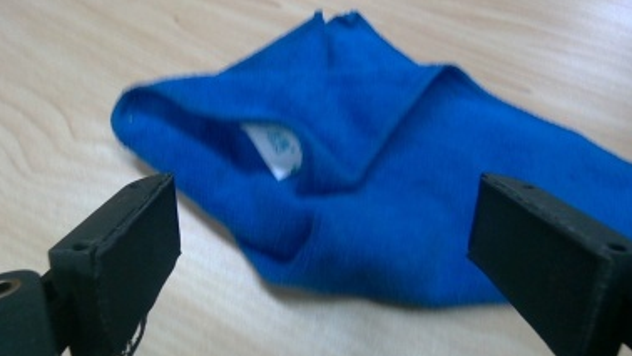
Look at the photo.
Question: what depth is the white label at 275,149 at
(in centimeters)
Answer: It's about 16.8 centimeters away.

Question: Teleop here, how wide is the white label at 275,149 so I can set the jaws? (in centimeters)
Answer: roughly 1.9 centimeters

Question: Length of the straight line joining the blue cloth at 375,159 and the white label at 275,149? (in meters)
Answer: Around 0.050 meters, point to point.

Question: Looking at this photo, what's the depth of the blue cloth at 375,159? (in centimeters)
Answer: I'd say 17.9 centimeters.

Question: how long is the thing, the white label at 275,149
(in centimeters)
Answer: I'd say 2.7 centimeters.

